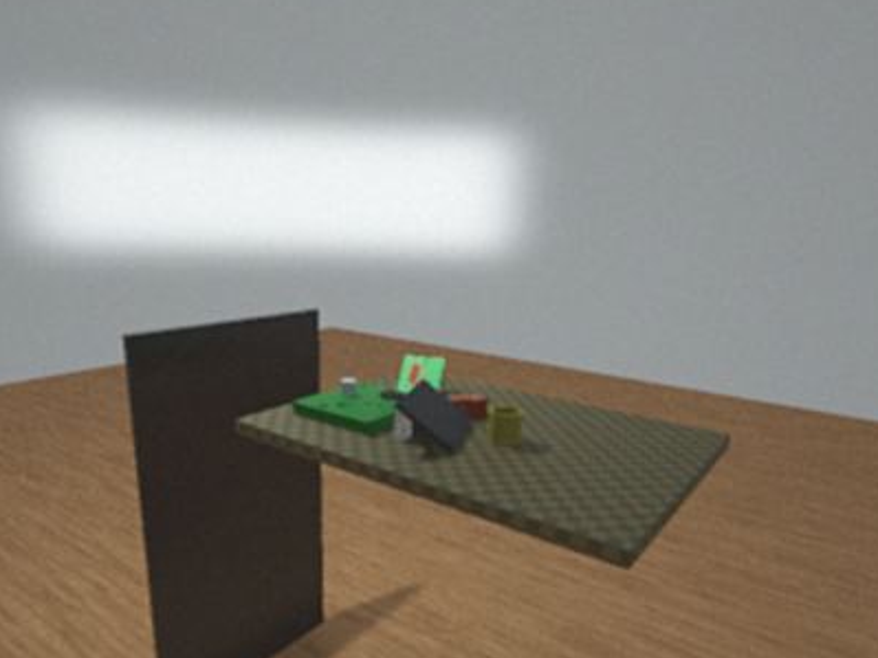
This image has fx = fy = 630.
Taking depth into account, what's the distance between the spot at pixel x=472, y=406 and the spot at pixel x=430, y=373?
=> 20.9 centimetres.
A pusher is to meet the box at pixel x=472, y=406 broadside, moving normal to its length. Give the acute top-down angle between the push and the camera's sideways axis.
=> 74 deg.
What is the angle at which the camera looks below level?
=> 10 deg.
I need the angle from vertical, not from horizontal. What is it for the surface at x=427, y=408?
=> 55 deg.
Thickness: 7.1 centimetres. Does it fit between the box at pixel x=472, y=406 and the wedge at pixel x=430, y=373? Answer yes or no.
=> Yes.
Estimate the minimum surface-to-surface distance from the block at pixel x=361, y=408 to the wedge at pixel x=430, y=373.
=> 4.1 centimetres.
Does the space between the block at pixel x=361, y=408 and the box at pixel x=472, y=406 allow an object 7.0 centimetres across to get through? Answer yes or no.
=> No.
